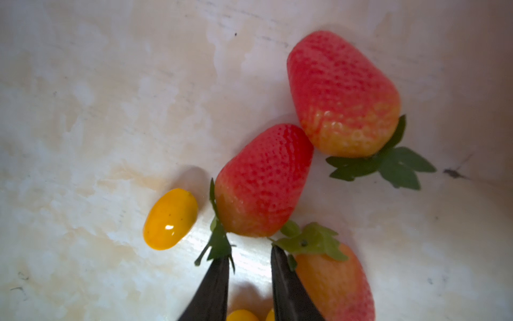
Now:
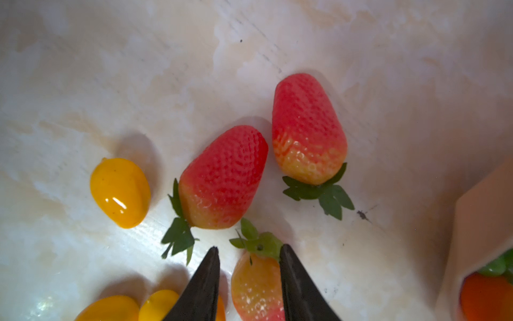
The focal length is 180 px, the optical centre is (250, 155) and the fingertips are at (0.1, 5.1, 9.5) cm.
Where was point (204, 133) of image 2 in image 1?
[229, 142]
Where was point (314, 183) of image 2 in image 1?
[368, 154]
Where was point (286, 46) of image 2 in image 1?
[285, 15]
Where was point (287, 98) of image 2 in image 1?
[301, 68]
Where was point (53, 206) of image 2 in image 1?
[126, 250]
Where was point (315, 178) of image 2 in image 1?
[366, 147]
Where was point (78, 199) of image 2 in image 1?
[141, 239]
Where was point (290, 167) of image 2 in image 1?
[330, 144]
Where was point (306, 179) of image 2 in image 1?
[354, 152]
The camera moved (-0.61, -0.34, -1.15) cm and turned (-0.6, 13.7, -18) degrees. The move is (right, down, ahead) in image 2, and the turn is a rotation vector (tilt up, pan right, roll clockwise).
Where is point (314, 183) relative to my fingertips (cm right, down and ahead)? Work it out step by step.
Same point in image 1: (368, 154)
Lens distortion: small
Corrected for the turn = (368, 154) rotated by (0.6, -13.7, 18) degrees = (310, 179)
Shift in x = 310 − 314 = -4 px, too small to triangulate
Depth ≈ 10.6 cm
Right of the camera = (x − centre x) × depth ÷ focal length = (314 − 250) × 10.6 ÷ 180 = 3.8 cm
Down from the camera = (y − centre y) × depth ÷ focal length = (183 − 155) × 10.6 ÷ 180 = 1.6 cm
From the fingertips = (right, down, depth) − fingertips = (3.8, 1.6, 10.6) − (0.1, 5.1, 9.5) = (3.7, -3.5, 1.1) cm
If I closed now, would that point be between the fingertips? no
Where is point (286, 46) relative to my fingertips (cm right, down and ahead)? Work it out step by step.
Same point in image 1: (285, 15)
Lens distortion: small
Corrected for the turn = (285, 15) rotated by (0.6, -13.7, 18) degrees = (282, 29)
Shift in y = 29 − 46 = -17 px
Pixels from centre = 29 − 155 = -126 px
Depth = (focal length × move down − pixels from centre × move ahead) ÷ shift = (180 × (-0.34) − (-126) × (-1.15)) ÷ (-17) = (-61.2 − 144.9) ÷ (-17) = -206.1 ÷ (-17) = 12.1 cm
Right of the camera ≈ 2.4 cm
Down from the camera ≈ -6.8 cm
From the fingertips = (right, down, depth) − fingertips = (2.4, -6.8, 12.1) − (0.1, 5.1, 9.5) = (2.3, -11.9, 2.6) cm
If I closed now, would that point be between the fingertips? no
